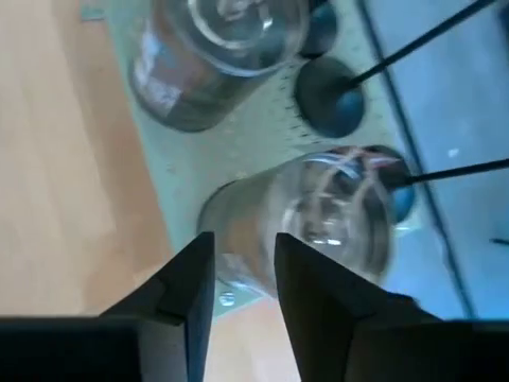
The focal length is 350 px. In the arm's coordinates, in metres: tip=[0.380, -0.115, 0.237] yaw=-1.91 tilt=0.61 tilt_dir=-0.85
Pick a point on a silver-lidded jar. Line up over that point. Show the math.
Silver-lidded jar: pixel (215, 42)
Going straight down, the gripper lands at: (144, 247)
Offset right in the image ~ 0.001 m
Offset up in the image ~ 0.093 m
Image right, in the arm's axes = (cos(yaw), sin(yaw)) = (cos(-1.91), sin(-1.91)) = (-0.333, -0.943)
Image up, in the arm's axes = (-sin(yaw), cos(yaw)) = (0.943, -0.333)
Move = offset right * image right + offset up * image up = 0.001 * (-0.333, -0.943) + 0.093 * (0.943, -0.333) = (0.087, -0.032) m
New position = tip + move = (0.380, -0.115) + (0.087, -0.032) = (0.467, -0.147) m
Length of the move = sqrt(0.087**2 + (-0.032)**2) = 0.093 m
Lined up already (within 0.02 m)? 0.093 >= 0.02, so no
